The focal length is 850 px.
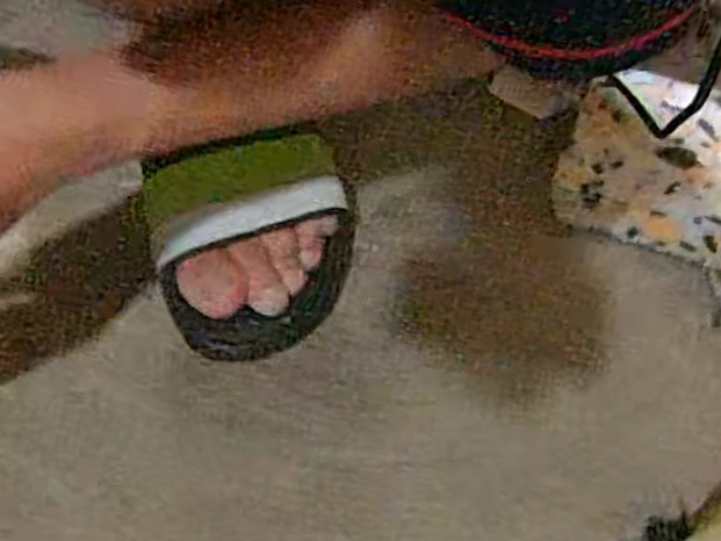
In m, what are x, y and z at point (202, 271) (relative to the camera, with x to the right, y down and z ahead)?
(-0.080, 0.000, 0.427)

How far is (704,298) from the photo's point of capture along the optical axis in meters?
0.467

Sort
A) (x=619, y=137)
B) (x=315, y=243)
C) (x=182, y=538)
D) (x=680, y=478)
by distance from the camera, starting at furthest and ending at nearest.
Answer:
(x=619, y=137) > (x=315, y=243) > (x=680, y=478) > (x=182, y=538)

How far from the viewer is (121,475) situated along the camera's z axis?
1.248 ft

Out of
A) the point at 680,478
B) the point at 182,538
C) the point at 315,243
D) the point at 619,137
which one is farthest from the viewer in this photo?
the point at 619,137

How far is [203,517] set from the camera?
367 millimetres

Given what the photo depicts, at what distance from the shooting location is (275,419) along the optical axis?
402mm

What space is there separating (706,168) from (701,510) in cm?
20.0

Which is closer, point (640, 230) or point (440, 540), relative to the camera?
point (440, 540)

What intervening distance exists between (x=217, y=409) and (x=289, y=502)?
0.055 metres

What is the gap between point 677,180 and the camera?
0.478 metres

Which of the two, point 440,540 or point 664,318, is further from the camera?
point 664,318

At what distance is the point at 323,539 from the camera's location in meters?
0.372

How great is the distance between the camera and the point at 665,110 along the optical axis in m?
0.535

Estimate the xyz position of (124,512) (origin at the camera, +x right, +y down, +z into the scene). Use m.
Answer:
(-0.103, 0.106, 0.369)

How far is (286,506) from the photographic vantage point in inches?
14.83

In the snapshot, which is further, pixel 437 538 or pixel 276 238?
pixel 276 238

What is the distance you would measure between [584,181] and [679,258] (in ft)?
0.223

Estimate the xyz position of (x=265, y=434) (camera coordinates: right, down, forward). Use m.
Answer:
(-0.044, 0.076, 0.394)

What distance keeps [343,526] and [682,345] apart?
0.206 m

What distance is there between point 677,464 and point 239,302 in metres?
0.222

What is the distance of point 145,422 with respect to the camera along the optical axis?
0.397 meters

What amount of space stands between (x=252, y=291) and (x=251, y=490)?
99mm
